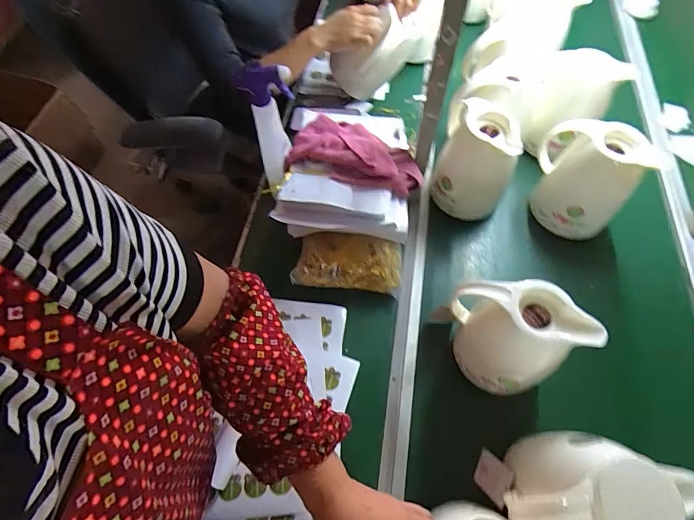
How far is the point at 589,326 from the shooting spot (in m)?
0.495

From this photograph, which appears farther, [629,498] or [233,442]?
[233,442]

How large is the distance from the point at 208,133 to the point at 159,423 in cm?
72.7

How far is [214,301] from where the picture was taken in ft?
1.185

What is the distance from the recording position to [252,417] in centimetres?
36.6

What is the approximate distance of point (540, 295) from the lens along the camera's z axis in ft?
1.687

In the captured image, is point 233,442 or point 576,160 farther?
point 576,160

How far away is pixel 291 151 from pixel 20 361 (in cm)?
53.5

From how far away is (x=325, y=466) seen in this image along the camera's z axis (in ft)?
1.223

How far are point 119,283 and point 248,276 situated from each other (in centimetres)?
15.5

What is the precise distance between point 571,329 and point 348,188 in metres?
0.384

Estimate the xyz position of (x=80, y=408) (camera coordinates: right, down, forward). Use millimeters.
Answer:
(-159, 89, 233)

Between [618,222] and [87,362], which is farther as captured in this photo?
[618,222]

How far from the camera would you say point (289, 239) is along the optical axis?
3.418 feet

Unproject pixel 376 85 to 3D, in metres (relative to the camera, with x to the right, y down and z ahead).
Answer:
(0.060, -0.355, 0.795)

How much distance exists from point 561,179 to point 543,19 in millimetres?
276

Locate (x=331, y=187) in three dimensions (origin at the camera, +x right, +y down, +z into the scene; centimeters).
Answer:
(-2.6, -12.2, 65.5)

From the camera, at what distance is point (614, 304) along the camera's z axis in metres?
0.738

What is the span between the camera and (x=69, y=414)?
0.754ft

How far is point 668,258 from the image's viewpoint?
26.78 inches

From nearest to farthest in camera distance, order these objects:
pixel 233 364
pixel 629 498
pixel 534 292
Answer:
1. pixel 233 364
2. pixel 629 498
3. pixel 534 292

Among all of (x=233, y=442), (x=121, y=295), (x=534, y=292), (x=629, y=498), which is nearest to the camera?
(x=121, y=295)

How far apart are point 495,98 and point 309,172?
0.343m
